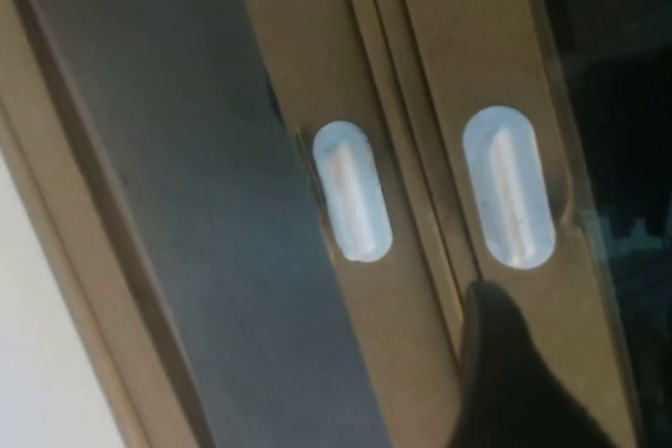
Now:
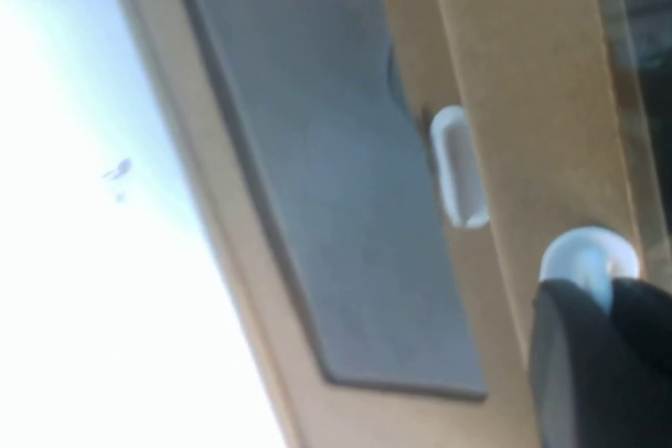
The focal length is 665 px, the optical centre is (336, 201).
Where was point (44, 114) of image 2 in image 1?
out of view
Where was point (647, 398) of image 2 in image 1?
on the gripper
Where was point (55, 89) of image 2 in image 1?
out of view
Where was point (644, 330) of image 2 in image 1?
on the gripper
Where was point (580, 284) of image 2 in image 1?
moved
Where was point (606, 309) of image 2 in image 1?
on the gripper
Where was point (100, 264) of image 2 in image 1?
out of view
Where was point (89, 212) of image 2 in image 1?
out of view
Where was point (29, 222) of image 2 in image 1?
out of view
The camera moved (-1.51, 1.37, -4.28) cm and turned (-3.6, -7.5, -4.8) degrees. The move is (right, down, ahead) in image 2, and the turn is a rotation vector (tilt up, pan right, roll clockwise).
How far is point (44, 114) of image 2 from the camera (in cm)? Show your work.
Match in image 1: out of view, so can't triangulate
Depth ~ 23.6 cm
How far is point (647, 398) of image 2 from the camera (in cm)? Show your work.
Match in image 1: it moves with the camera, so can't triangulate
Depth ~ 7.6 cm
